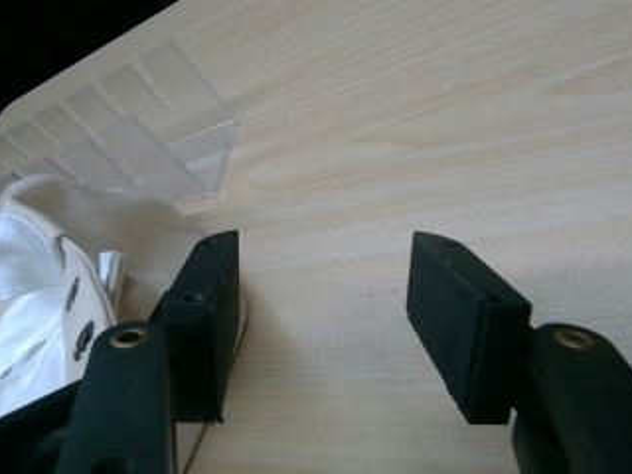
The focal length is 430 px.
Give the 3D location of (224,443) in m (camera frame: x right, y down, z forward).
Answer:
(-0.036, 0.082, 0.167)

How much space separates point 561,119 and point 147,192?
214 mm

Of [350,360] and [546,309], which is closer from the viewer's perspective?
[546,309]

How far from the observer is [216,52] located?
1.201 feet

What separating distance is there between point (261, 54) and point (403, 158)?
179 millimetres

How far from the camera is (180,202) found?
0.853 feet

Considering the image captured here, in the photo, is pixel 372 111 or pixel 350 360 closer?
pixel 350 360

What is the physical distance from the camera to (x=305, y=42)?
0.301m

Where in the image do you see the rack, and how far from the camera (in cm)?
(95,149), 22.2 cm

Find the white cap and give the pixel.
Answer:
(18,287)

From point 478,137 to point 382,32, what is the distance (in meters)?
0.116

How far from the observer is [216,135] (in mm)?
289

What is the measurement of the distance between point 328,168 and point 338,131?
0.026m

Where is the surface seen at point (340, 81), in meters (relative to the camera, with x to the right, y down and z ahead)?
(0.014, -0.092, 0.256)

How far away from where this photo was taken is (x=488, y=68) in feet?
0.677

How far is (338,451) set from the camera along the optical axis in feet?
0.476

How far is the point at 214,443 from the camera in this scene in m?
0.169

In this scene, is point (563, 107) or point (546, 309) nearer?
point (546, 309)

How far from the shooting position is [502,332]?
2.87 inches
